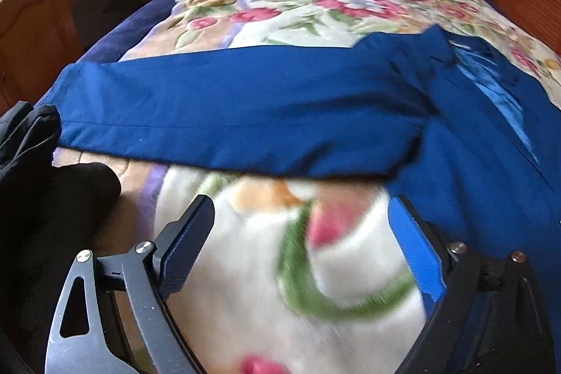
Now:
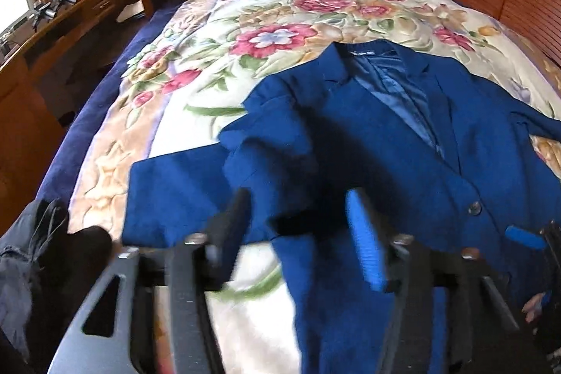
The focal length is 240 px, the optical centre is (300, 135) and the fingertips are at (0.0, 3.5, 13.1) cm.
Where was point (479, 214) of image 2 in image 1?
out of view
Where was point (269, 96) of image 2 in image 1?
[380, 50]
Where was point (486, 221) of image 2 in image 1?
out of view
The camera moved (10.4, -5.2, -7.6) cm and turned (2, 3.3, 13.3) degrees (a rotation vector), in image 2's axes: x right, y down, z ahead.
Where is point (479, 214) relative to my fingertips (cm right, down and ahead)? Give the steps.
Same point in image 1: out of view, so can't triangulate
Depth by eye ≈ 20.8 cm
Right of the camera ≈ 20.7 cm
Down from the camera ≈ 9.2 cm
Offset = (right, down, depth) - fingertips = (20.7, 9.2, 20.8) - (0.0, 3.5, 13.1) = (20.7, 5.7, 7.7) cm
Is that point where the fingertips would close? no
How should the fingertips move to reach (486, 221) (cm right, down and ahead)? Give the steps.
Same point in image 1: out of view, so can't triangulate
Depth by eye ≈ 19.9 cm
Right of the camera ≈ 21.3 cm
Down from the camera ≈ 9.9 cm
Offset = (right, down, depth) - fingertips = (21.3, 9.9, 19.9) - (0.0, 3.5, 13.1) = (21.3, 6.4, 6.8) cm
Is that point where the fingertips would close? no
